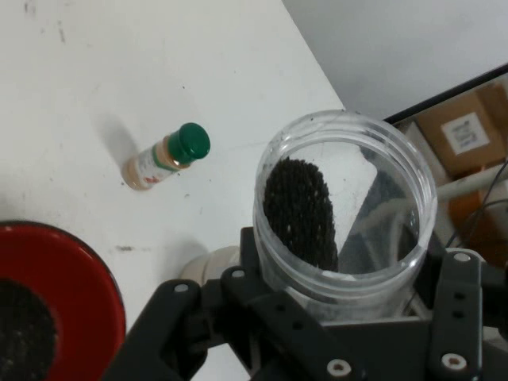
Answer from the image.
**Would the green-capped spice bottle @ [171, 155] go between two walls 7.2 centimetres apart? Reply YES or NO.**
YES.

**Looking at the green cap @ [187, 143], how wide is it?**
4.0 centimetres.

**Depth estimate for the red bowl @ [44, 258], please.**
37.3 centimetres.

